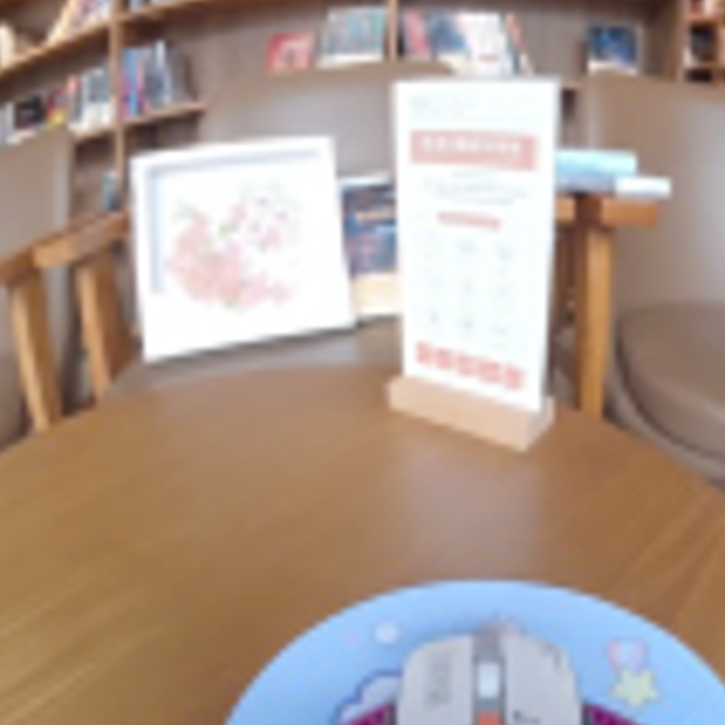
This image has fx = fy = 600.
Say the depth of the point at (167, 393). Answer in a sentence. From the lens, the point at (167, 393) is about 47.0 cm away.
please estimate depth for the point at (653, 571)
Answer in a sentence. The distance between the lens and the point at (653, 571) is 24.3 cm.
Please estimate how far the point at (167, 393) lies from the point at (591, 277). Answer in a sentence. As the crow flies, the point at (167, 393) to the point at (591, 277) is 48.3 cm.
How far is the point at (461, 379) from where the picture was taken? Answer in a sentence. The camera sees the point at (461, 379) at a depth of 37.6 cm.
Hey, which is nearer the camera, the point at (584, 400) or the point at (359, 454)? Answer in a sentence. Weighing the point at (584, 400) against the point at (359, 454) for camera distance, the nearer is the point at (359, 454).
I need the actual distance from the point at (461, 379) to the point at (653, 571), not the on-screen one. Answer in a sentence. The real-world distance between the point at (461, 379) and the point at (653, 571) is approximately 17.4 cm.
